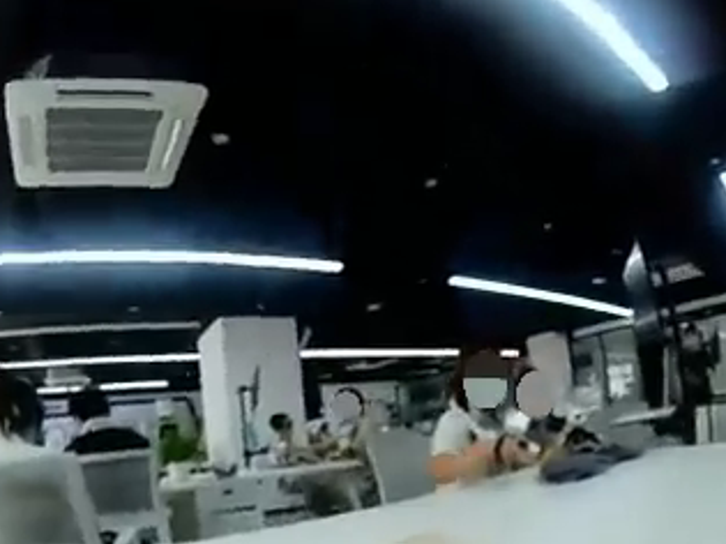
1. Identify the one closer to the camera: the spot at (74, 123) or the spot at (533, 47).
the spot at (74, 123)
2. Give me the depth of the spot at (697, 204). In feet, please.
12.1ft
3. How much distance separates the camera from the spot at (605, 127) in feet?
9.4ft
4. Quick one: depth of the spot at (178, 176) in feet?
9.6ft
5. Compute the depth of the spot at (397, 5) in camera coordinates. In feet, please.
6.5ft
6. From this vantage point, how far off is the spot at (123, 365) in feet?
16.6ft
